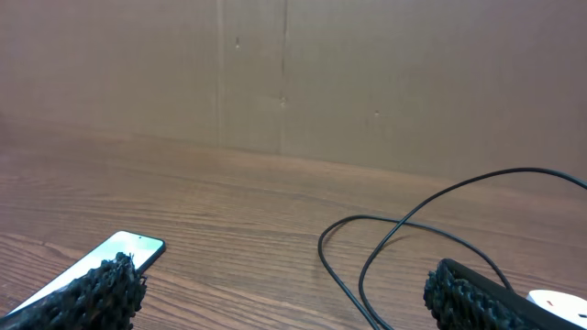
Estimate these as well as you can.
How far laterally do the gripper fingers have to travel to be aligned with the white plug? Right: 267 mm
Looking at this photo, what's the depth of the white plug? 289 mm
